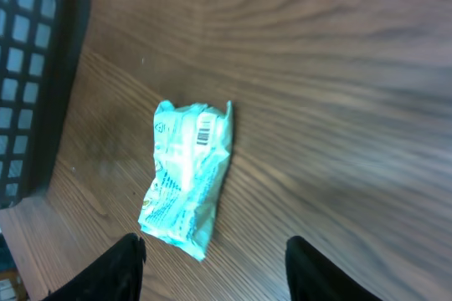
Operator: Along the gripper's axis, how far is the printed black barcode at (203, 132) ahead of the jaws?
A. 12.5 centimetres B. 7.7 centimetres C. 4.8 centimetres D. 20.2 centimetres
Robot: A
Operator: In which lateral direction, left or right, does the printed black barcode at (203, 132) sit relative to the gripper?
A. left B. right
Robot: A
